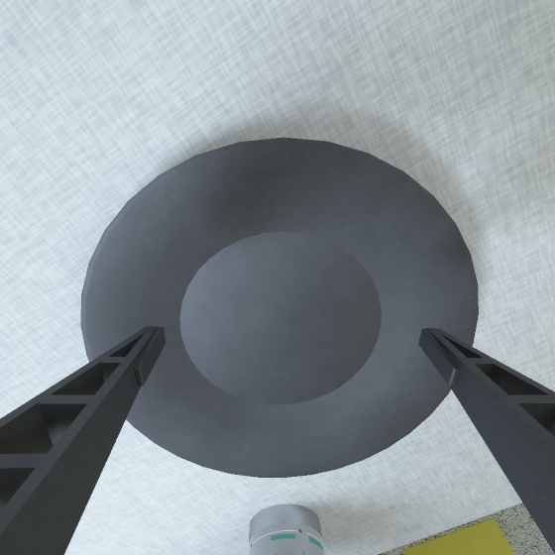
- nearer the camera, the plate near <281, 304> or the spot at pixel <383, 468>: The plate near <281, 304>
- the spot at pixel <434, 325> depth value: 18.5 centimeters
- camera depth of the spot at pixel <411, 401>: 20.3 centimeters
- the spot at pixel <550, 346> depth (from camera): 21.4 centimeters
